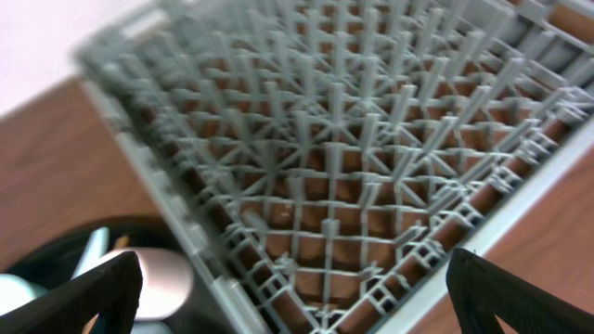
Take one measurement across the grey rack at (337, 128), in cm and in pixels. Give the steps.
Physical size ≈ 46.4 cm
Edges: (134, 166), (569, 166)
Apparent size = 569 − 134 = 435 px
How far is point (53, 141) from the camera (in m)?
0.446
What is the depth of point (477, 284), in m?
0.081
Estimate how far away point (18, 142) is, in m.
0.450
